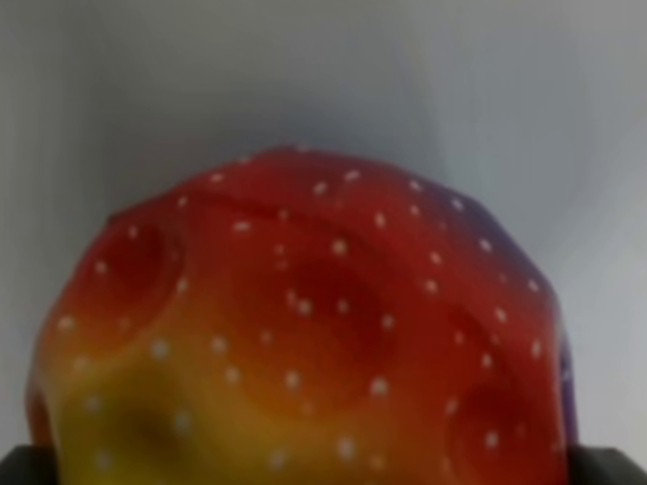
<question>Work out how far the surface at (245, 437) is from the camera's viewpoint. In cm, please.</question>
<answer>9.7 centimeters</answer>
<question>What's the additional depth of the surface at (364, 155) compared with the ball seen at (309, 403)? In cm, please.</question>
<answer>5.0 centimeters</answer>
<question>How far is the ball seen at (309, 403) located from the surface at (605, 297)? In cm, please.</question>
<answer>7.6 centimeters</answer>
<question>How far from the surface at (364, 155) is the surface at (203, 197)? In cm, please.</question>
<answer>4.2 centimeters</answer>
<question>Are the camera and the surface at (203, 197) separated by more than 5 centimeters? Reply YES or NO.</question>
<answer>YES</answer>
<question>Depth ordering question: the surface at (583, 182) in front of the surface at (14, 467) relative to the camera? Reply YES or NO.</question>
<answer>NO</answer>
